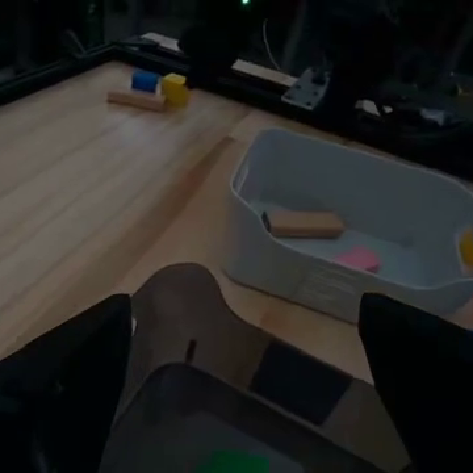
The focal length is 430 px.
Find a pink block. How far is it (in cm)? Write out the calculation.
Position in the image: (365, 258)
Edge pixels: (343, 254), (379, 262)
Size in the image = √((379 − 343)² + (262 − 254)²) = 37 px
Physical size ≈ 3.2 cm
Distance from the camera = focal length × physical size ÷ size in the image = 430 × 3.2 ÷ 37 = 37.2 cm
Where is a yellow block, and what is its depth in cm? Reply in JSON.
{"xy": [175, 91], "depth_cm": 58.5}
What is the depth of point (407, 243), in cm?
41.1
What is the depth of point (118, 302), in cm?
9.9
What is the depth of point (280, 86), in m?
0.663
